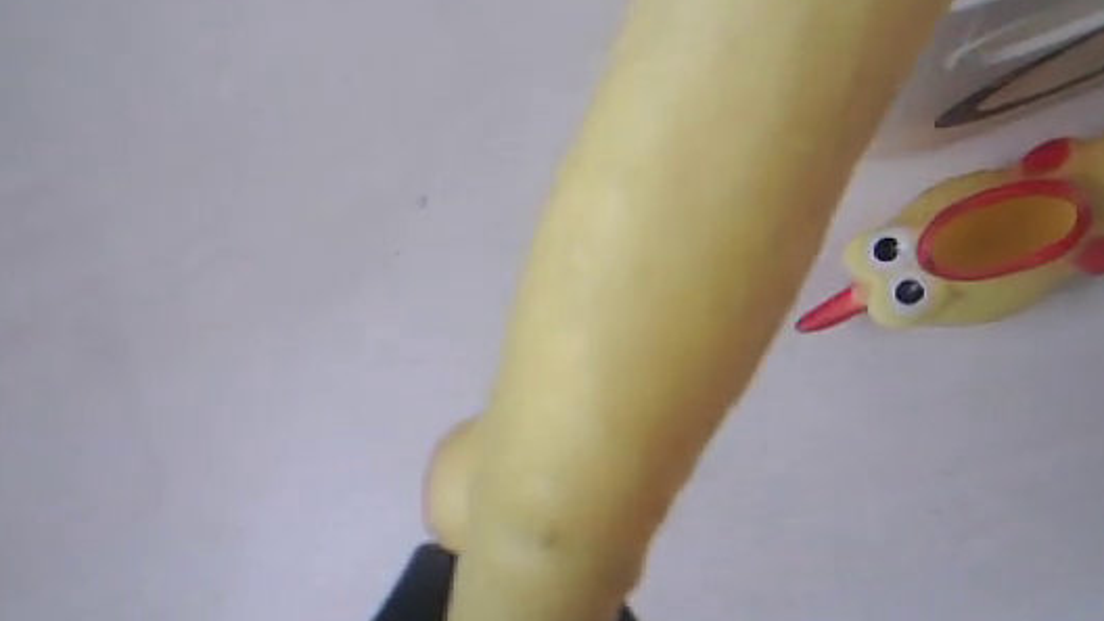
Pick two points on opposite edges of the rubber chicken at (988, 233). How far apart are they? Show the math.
True span ≈ 3.4 cm
Edge pixels: (966, 175), (1018, 309)
Apparent span = sqrt((1018 - 966)^2 + (309 - 175)^2) = 144 px
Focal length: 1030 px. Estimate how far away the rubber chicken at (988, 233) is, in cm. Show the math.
Depth = focal length * true span / apparent span = 1030 * 3.4 / 144 = 24.3 cm
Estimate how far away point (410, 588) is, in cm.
10.3
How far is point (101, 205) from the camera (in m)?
0.38
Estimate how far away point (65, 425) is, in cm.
37.8
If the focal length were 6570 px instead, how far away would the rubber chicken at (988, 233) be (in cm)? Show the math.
Depth = focal length * true span / apparent span = 6570 * 3.4 / 144 = 155.1 cm
